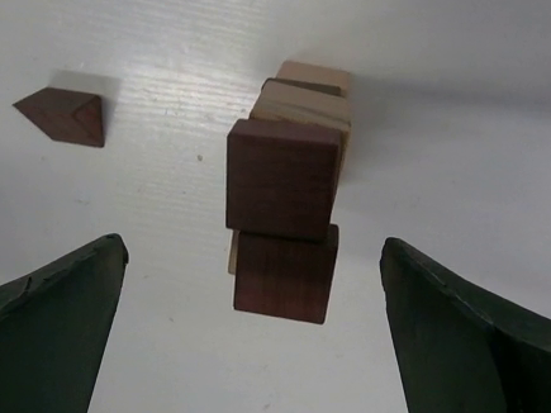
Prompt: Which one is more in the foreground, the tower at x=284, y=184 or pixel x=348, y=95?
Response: the tower at x=284, y=184

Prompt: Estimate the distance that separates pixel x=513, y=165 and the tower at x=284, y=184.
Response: 143mm

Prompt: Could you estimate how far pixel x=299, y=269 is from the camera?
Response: 147mm

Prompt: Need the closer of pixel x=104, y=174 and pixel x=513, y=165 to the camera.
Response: pixel x=513, y=165

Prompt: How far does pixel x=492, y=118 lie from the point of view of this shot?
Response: 220mm

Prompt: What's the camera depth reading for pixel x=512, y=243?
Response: 249mm

